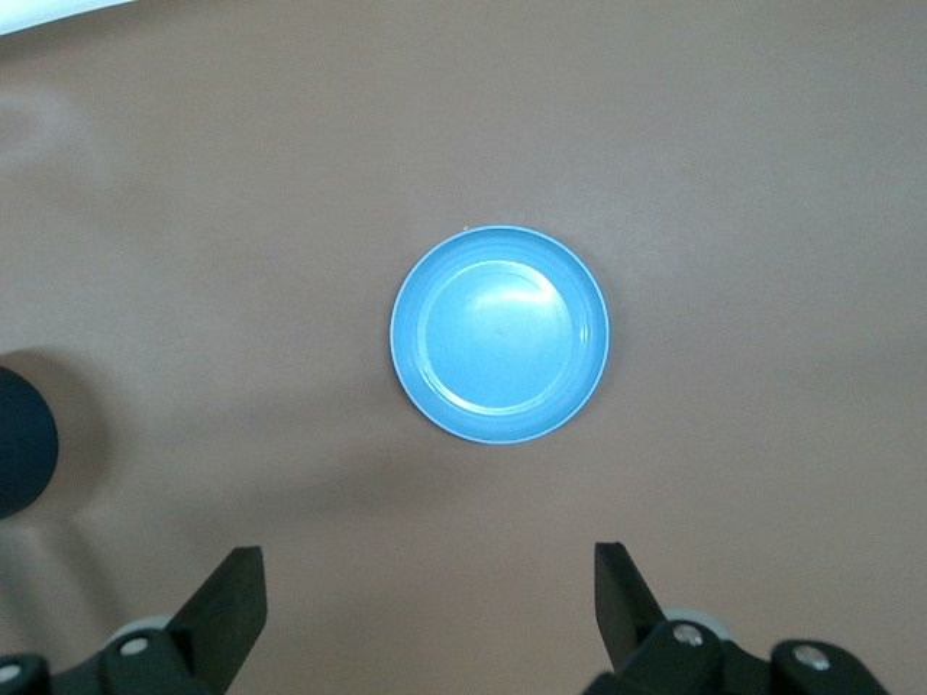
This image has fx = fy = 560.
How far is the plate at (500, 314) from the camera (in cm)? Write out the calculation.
Real span ≈ 19.6 cm
Opposite edges: (401, 384), (597, 286)
Span in pixels = √((597 − 401)² + (384 − 286)²) = 219 px
Depth = focal length × real span ÷ span in pixels = 560 × 19.6 ÷ 219 = 50.1 cm
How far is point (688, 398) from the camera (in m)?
0.522
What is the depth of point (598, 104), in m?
0.507
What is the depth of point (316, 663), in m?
0.554
